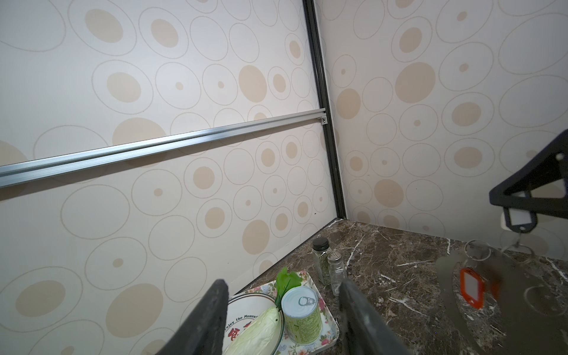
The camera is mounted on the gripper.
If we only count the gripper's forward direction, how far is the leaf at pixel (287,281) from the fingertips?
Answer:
23.5 centimetres.
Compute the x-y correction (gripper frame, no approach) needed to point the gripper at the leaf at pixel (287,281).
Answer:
1.7 centimetres to the right, 30.0 centimetres down.
